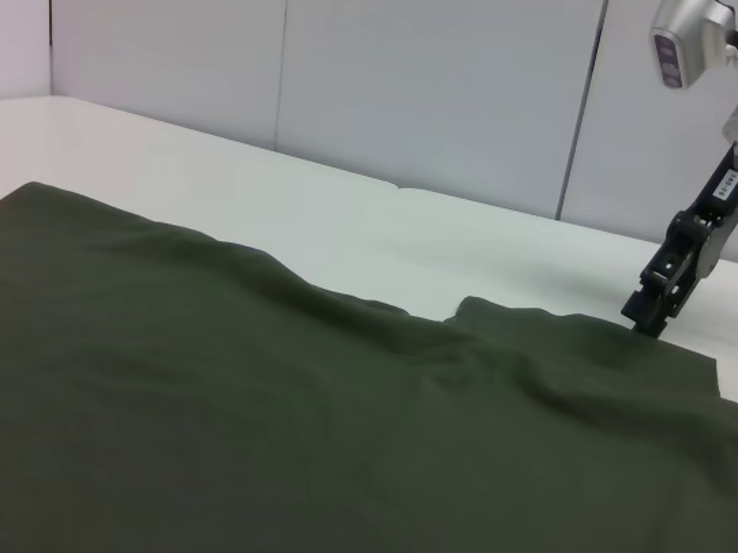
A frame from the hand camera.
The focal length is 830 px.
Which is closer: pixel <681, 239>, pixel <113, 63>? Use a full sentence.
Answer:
Of pixel <681, 239> and pixel <113, 63>, the lower depth value goes to pixel <681, 239>.
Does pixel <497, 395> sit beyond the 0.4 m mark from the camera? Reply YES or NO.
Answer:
YES
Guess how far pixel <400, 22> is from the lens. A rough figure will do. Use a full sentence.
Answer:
The depth at pixel <400, 22> is 0.96 m.
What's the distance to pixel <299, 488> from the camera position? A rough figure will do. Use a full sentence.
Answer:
The depth at pixel <299, 488> is 0.39 m.
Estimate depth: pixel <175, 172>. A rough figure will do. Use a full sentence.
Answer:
Pixel <175, 172> is at a depth of 0.92 m.
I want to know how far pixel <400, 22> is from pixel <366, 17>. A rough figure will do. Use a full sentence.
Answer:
The distance of pixel <400, 22> from pixel <366, 17> is about 0.04 m.
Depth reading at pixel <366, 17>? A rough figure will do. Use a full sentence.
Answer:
The distance between the lens and pixel <366, 17> is 0.98 m.
